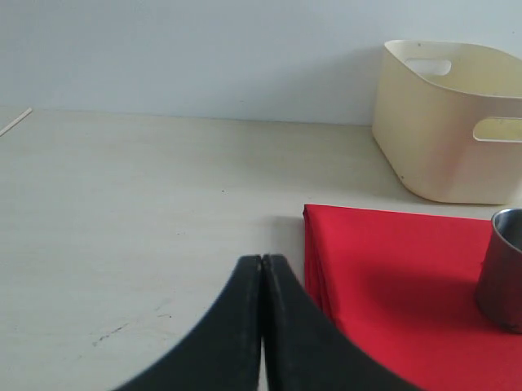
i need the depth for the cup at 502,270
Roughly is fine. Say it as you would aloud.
Thirty centimetres
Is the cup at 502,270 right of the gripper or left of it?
Right
